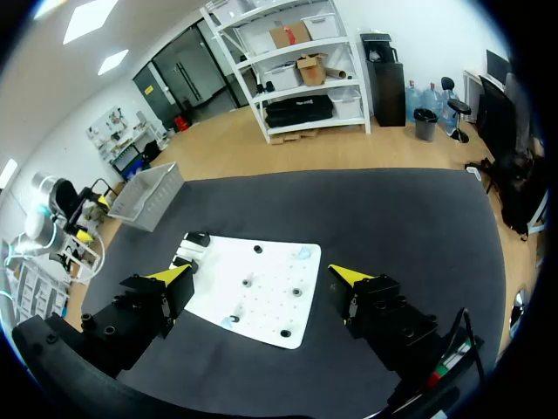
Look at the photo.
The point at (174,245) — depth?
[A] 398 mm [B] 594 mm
A
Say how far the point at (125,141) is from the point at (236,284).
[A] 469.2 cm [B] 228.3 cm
A
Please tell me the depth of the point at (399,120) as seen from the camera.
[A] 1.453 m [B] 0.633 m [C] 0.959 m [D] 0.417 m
A
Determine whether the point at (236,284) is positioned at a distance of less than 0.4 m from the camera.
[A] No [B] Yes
B
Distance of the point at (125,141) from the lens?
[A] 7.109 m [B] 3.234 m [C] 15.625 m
B
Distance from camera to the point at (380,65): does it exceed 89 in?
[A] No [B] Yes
A
